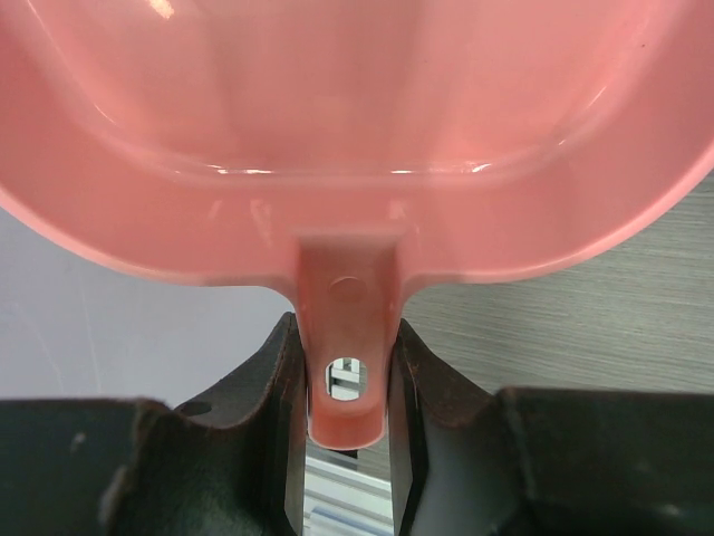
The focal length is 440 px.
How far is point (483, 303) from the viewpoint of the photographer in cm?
31.6

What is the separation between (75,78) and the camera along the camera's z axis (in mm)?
95

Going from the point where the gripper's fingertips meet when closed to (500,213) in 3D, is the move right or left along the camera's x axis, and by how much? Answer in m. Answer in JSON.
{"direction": "right", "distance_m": 0.038}

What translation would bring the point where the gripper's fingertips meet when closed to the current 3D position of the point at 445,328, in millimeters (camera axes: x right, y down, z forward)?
(70, 26, 183)

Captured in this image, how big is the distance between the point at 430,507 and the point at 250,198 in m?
0.083

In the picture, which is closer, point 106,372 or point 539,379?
point 106,372

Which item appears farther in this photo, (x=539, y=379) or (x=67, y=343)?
(x=539, y=379)

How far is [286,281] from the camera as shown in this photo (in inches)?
4.03

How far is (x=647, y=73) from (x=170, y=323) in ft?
0.864

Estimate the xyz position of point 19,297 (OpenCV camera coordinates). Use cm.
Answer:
(-14.6, 1.2, 18.7)

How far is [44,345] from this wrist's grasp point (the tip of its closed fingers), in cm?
15.1

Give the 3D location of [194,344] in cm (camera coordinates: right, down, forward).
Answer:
(-11.0, 5.0, 29.5)

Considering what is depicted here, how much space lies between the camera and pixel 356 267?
4.19 inches

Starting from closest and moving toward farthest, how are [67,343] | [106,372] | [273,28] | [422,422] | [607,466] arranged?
[607,466], [422,422], [273,28], [67,343], [106,372]

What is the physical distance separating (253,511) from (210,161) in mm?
83

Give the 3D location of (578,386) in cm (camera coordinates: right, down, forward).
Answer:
(15.4, 8.1, 30.4)

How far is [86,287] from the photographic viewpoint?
0.706 ft

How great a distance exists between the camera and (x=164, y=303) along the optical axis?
0.264 m

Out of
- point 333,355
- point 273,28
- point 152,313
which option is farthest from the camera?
point 152,313

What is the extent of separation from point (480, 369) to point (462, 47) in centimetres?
27.5

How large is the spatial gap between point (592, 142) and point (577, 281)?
0.702 feet

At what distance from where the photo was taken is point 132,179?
0.349 ft

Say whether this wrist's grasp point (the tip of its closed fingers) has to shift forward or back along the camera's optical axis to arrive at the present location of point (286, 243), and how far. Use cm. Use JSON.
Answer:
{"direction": "back", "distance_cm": 4.3}

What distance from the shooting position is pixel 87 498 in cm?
2.9

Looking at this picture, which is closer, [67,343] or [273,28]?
[273,28]

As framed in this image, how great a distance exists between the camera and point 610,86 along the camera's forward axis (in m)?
0.092
